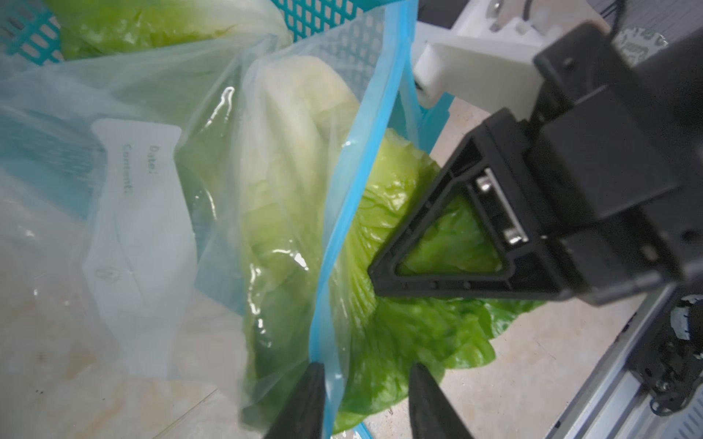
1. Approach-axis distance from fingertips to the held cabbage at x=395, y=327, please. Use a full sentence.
Moving straight along its axis, the tool tip reaches the level of the held cabbage at x=395, y=327 after 20 millimetres.
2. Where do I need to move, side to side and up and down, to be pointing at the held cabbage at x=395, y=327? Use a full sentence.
The alignment correction needed for the held cabbage at x=395, y=327 in the gripper's frame is 16 millimetres to the right and 1 millimetre up.
